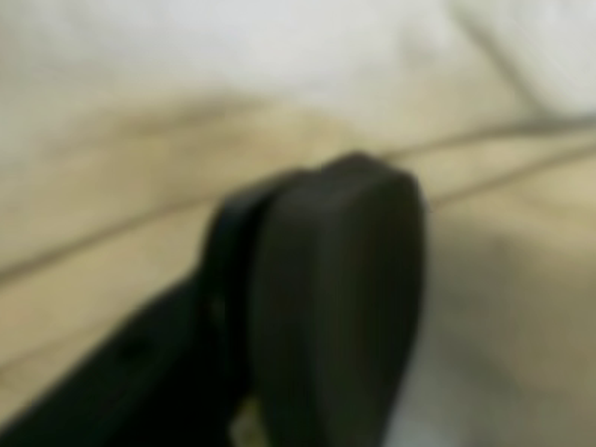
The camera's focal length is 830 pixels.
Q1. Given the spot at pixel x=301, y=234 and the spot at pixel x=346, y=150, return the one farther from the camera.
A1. the spot at pixel x=346, y=150

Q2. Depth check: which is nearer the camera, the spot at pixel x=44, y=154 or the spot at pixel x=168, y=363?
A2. the spot at pixel x=168, y=363

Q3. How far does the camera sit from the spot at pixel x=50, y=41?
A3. 0.151 m

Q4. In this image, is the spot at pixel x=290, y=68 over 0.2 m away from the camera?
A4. no

